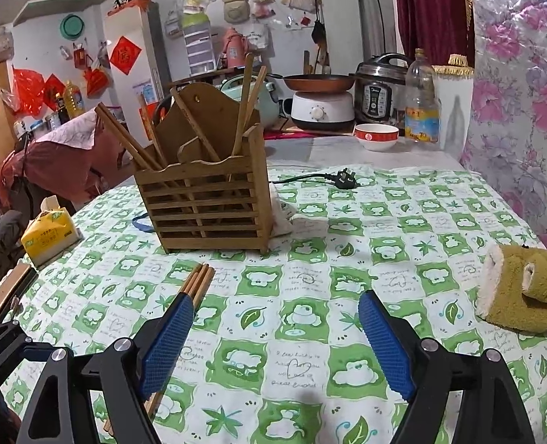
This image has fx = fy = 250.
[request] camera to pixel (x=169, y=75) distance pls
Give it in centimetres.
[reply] About 213.1 cm
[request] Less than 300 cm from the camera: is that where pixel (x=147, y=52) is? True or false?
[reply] True
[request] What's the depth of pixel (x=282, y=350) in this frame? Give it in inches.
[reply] About 6.9 in
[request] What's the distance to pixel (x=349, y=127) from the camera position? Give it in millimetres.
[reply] About 774 mm
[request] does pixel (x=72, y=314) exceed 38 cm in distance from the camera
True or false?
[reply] False
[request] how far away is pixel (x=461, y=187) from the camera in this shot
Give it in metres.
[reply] About 0.357 m
